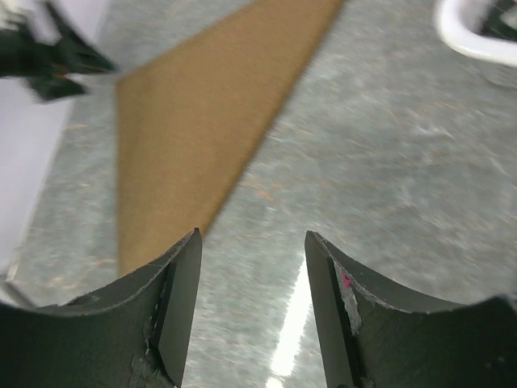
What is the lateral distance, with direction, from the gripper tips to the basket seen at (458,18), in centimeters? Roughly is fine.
It's 14 centimeters to the right.

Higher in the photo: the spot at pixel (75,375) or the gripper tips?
In the photo, the gripper tips appear higher than the spot at pixel (75,375).

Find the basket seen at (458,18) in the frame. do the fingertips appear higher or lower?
The fingertips are lower in the frame.

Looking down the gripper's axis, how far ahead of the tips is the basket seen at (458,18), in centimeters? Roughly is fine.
15 centimeters along the approach axis.

